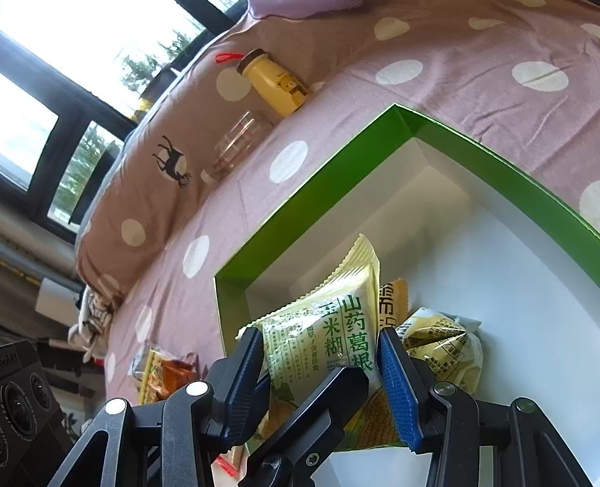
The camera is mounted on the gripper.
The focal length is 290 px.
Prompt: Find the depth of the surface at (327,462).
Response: 16.3 cm

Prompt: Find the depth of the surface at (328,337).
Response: 10.7 cm

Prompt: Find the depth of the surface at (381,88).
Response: 32.7 cm

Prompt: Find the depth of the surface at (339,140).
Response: 32.8 cm

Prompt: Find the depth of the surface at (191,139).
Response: 52.2 cm

